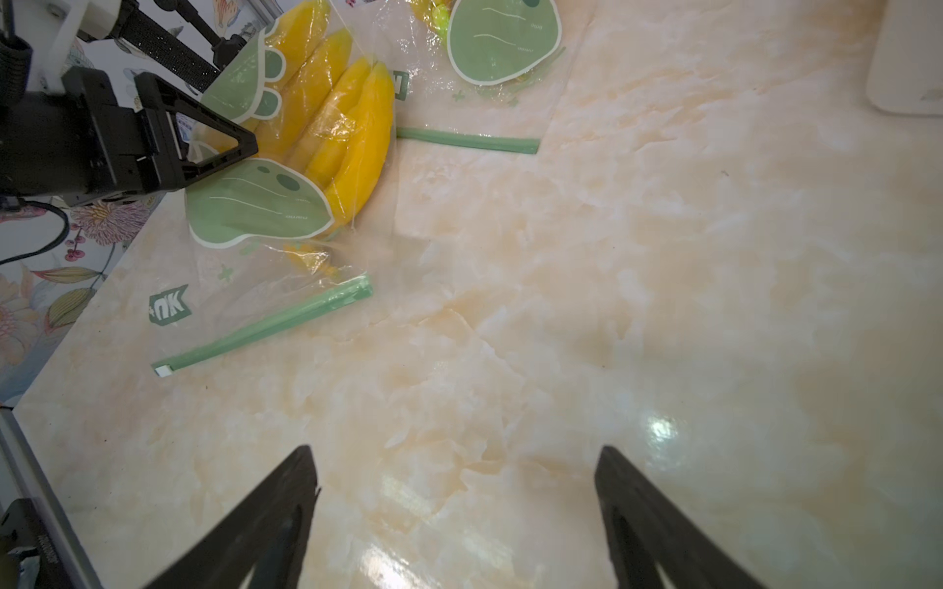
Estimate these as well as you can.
Does the yellow banana at (302, 96) lie closer than 100 millimetres to the tips of the claw? (Y/N)
N
